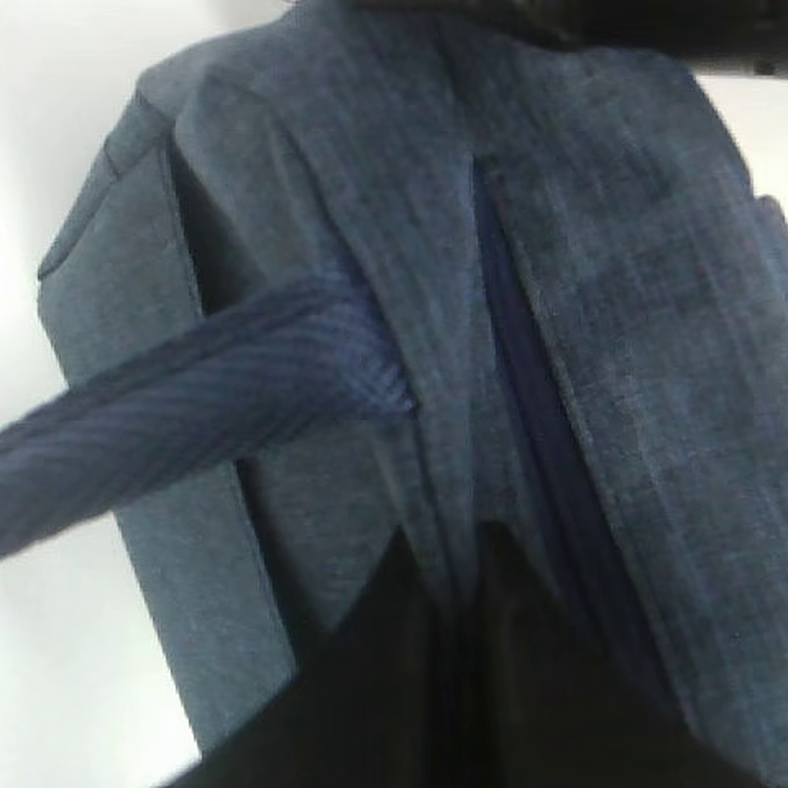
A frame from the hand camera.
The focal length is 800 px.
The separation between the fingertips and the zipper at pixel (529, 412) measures 3 cm.
